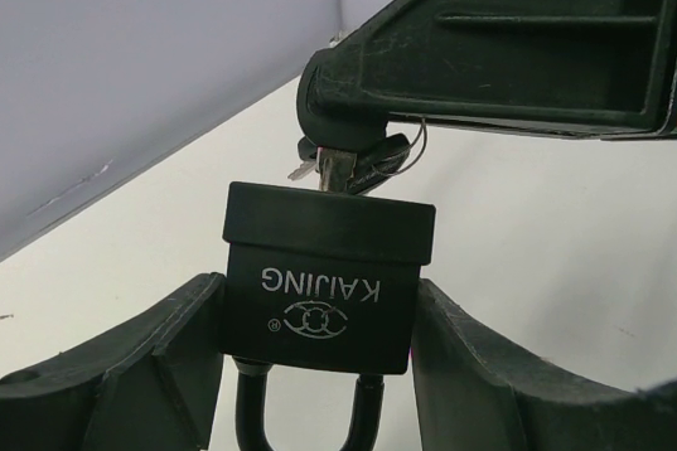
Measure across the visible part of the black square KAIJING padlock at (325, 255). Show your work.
Real size ≈ 4.7 cm
Endpoints: (313, 367), (332, 194)
Size in the image = √((332 - 313)² + (367 - 194)²) = 174 px
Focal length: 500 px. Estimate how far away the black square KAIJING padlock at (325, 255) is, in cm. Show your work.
Distance from the camera = focal length × real size / size in the image = 500 × 4.7 / 174 = 13.5 cm
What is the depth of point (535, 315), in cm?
37.1
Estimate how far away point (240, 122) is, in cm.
59.6
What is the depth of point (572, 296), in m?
0.381
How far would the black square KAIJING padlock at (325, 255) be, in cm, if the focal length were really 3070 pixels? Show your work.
Distance from the camera = focal length × real size / size in the image = 3070 × 4.7 / 174 = 82.9 cm
